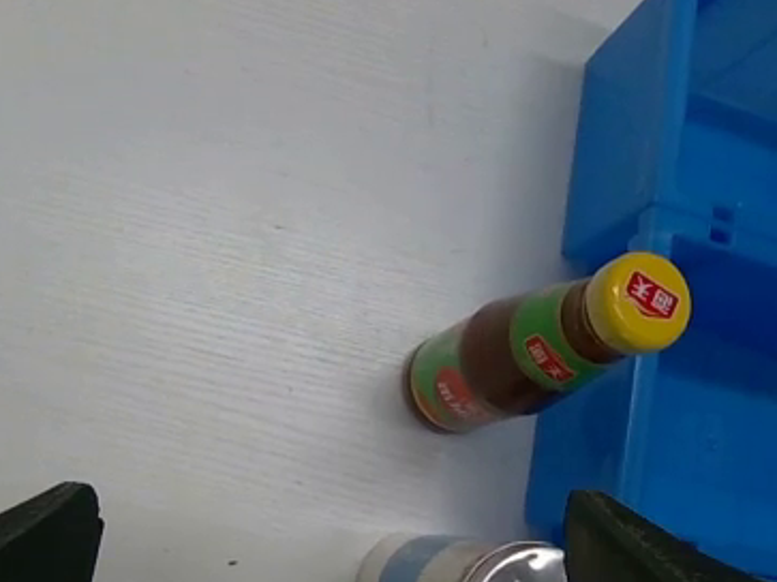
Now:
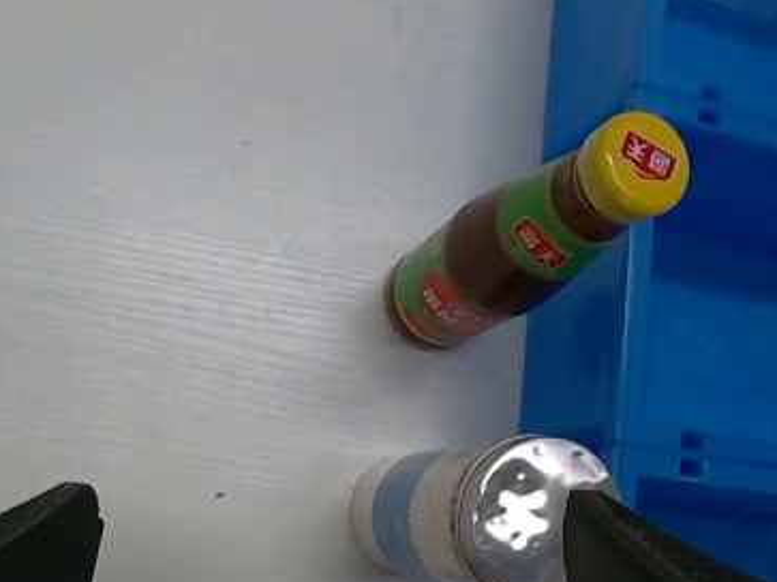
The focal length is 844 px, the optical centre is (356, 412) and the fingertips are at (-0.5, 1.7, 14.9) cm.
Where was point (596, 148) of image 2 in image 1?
[603, 283]
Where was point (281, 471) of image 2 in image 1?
[292, 543]
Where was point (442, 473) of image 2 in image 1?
[443, 568]
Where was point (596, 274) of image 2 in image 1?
[604, 379]
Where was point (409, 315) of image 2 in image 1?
[424, 401]
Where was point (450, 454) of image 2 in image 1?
[454, 546]
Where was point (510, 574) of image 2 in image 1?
out of view
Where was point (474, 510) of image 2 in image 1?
out of view
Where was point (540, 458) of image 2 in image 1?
[536, 567]
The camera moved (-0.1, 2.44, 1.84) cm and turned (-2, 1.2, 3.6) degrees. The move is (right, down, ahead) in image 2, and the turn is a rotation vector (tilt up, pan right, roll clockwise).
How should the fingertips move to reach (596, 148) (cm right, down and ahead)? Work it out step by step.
Same point in image 1: (603, 283)
Lens distortion: small
With the camera's turn undone = (603, 283) rotated by (2, -1.2, -3.6) degrees = (576, 239)
Shift in y = 239 - 148 = 91 px
Pixels from centre = 239 - 412 = -173 px
Depth = (focal length * move down - pixels from centre * move ahead) / shift = (844 * 2.44 - (-173) * 1.84) / 91 = (2059.36 - (-318.32)) / 91 = 2377.68 / 91 = 26.1 cm
Right of the camera = (x - centre x) * depth / focal length = (596 - 356) * 26.1 / 844 = 7.4 cm
Down from the camera = (y - centre y) * depth / focal length = (148 - 412) * 26.1 / 844 = -8.2 cm
From the fingertips = (right, down, depth) - fingertips = (7.4, -8.2, 26.1) - (-0.5, 1.7, 14.9) = (7.9, -9.9, 11.2) cm
Would closing now pinch that exact spot? no
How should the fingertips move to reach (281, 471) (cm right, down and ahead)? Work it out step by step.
Same point in image 1: (292, 543)
Lens distortion: small
With the camera's turn undone = (292, 543) rotated by (2, -1.2, -3.6) degrees = (282, 517)
Shift in y = 517 - 471 = 46 px
Pixels from centre = 517 - 412 = 105 px
Depth = (focal length * move down - pixels from centre * move ahead) / shift = (844 * 2.44 - 105 * 1.84) / 46 = (2059.36 - 193.2) / 46 = 1866.16 / 46 = 40.6 cm
Right of the camera = (x - centre x) * depth / focal length = (281 - 356) * 40.6 / 844 = -3.6 cm
Down from the camera = (y - centre y) * depth / focal length = (471 - 412) * 40.6 / 844 = 2.8 cm
From the fingertips = (right, down, depth) - fingertips = (-3.6, 2.8, 40.6) - (-0.5, 1.7, 14.9) = (-3.1, 1.1, 25.7) cm
Would closing now pinch that exact spot? no
